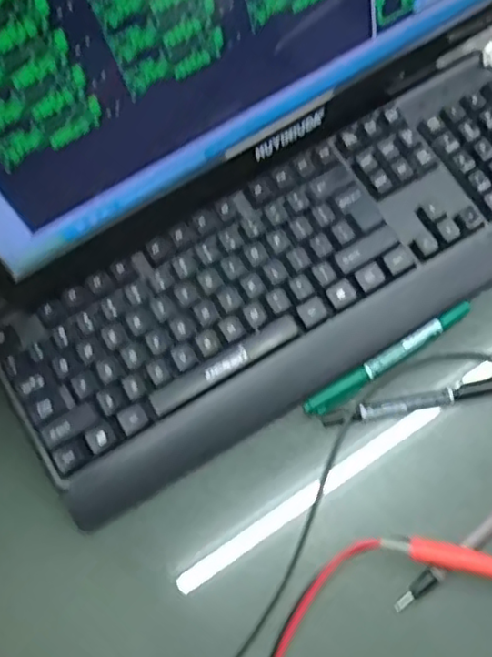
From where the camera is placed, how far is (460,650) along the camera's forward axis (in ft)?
1.236

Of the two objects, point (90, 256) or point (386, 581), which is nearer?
point (386, 581)

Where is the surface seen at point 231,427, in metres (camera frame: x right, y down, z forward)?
(-0.010, 0.069, 0.447)

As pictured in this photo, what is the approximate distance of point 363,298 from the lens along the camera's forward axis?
1.494 feet

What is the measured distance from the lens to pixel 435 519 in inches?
16.22

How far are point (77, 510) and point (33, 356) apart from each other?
11.0 cm

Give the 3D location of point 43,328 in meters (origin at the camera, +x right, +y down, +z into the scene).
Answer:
(-0.141, 0.001, 0.461)

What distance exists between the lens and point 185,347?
1.472ft

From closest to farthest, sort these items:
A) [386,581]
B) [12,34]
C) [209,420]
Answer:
1. [12,34]
2. [386,581]
3. [209,420]

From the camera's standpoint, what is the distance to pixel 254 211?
1.585 ft

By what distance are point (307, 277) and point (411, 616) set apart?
9.26 inches

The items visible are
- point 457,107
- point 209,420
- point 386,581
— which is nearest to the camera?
point 386,581

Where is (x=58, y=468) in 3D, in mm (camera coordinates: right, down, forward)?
(-124, 93, 431)

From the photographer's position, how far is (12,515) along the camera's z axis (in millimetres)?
449

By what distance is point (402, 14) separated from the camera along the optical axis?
44.4cm

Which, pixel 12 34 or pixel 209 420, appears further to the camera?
pixel 209 420

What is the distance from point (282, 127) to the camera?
0.454m

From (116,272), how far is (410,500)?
0.850 feet

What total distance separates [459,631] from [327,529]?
0.332 ft

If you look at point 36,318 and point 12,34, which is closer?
point 12,34

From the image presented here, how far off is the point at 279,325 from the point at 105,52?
0.641ft

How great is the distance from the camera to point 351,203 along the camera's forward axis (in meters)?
0.475

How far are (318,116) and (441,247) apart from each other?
0.126m
